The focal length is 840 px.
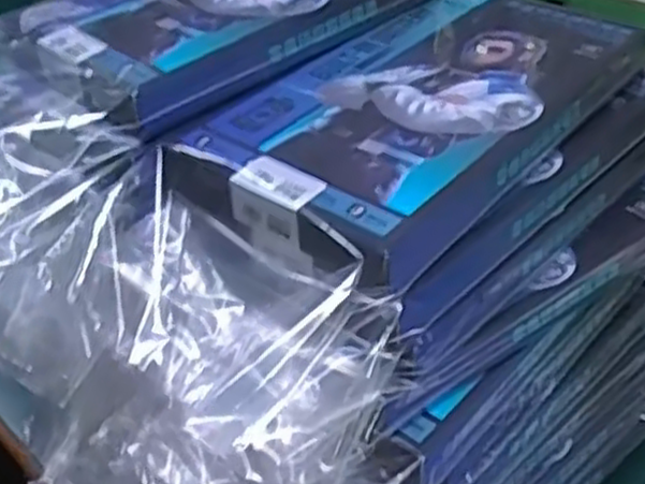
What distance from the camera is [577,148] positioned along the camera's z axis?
0.291 metres

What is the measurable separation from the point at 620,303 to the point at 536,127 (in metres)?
0.103

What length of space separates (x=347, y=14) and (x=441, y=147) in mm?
84

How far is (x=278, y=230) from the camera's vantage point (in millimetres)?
256

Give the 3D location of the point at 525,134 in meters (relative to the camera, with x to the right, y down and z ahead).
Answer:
(0.066, -0.035, 0.270)

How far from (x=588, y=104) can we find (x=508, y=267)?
0.070 metres

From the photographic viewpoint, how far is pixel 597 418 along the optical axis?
34.2 centimetres

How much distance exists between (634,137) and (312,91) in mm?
123

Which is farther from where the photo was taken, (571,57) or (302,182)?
(571,57)

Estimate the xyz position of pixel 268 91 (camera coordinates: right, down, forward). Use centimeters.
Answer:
(-1.9, -5.3, 29.8)

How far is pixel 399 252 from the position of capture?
9.10 inches

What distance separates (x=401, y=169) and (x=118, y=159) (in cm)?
9.3

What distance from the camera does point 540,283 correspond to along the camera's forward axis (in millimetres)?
287

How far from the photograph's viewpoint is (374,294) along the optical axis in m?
0.229

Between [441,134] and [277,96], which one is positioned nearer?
[441,134]

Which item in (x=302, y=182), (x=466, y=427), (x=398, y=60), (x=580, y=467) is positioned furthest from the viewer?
(x=580, y=467)

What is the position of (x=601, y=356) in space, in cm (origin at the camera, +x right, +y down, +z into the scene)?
(11.3, 4.6, 33.3)

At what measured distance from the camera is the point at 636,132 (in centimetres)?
31.2

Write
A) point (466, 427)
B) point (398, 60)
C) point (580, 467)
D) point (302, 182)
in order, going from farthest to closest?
point (580, 467), point (398, 60), point (466, 427), point (302, 182)

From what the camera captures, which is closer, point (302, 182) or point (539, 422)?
point (302, 182)

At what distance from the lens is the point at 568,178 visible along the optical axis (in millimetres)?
286

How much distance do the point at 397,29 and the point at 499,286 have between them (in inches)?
4.62

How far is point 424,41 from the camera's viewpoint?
0.321 meters
